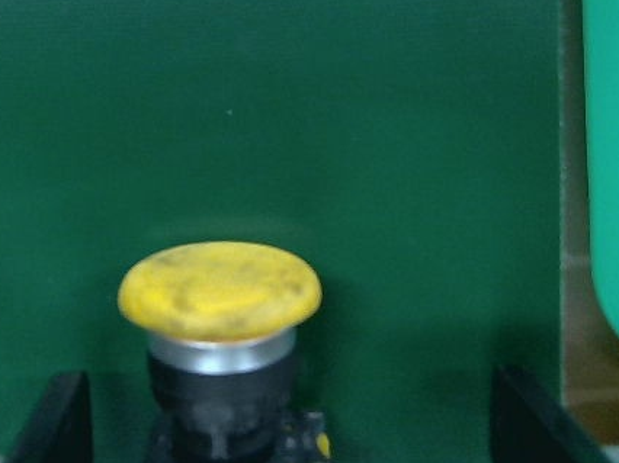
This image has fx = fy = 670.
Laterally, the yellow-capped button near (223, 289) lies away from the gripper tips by 1.5 cm to the left.
